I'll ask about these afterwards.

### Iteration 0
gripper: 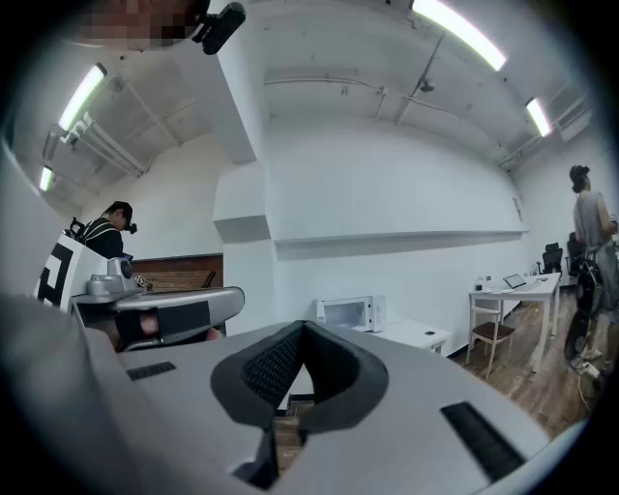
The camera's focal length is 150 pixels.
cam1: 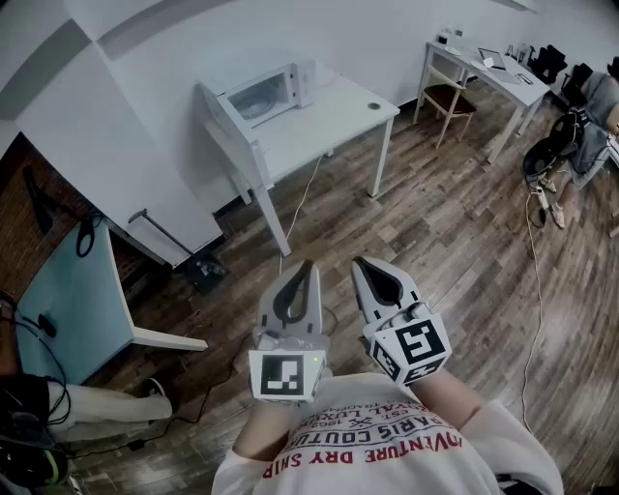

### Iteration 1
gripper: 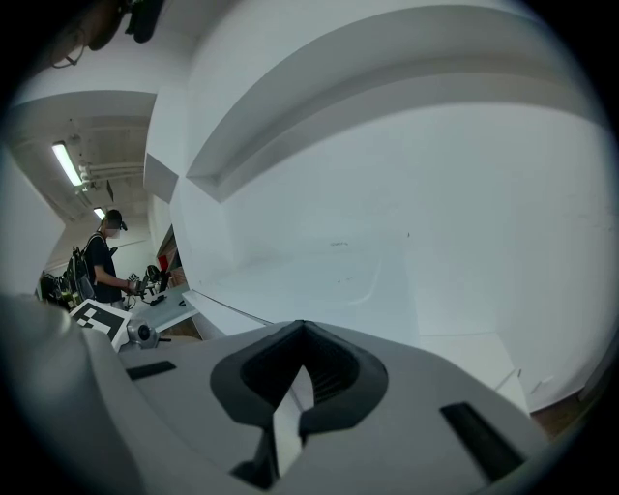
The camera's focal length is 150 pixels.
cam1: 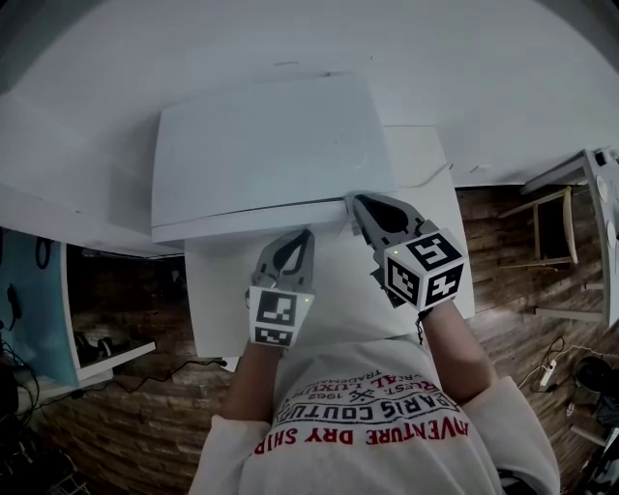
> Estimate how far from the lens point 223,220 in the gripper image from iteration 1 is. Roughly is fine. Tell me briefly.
Somewhere near 0.7 m.
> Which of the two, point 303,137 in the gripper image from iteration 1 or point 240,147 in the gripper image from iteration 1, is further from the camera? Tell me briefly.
Point 240,147 in the gripper image from iteration 1 is deeper.
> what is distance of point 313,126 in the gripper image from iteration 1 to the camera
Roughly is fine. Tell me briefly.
Approximately 0.3 m.
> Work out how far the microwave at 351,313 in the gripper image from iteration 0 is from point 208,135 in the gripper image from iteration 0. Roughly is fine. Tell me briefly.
2.6 m
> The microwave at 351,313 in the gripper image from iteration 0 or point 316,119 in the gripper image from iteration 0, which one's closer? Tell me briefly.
The closer one is the microwave at 351,313 in the gripper image from iteration 0.
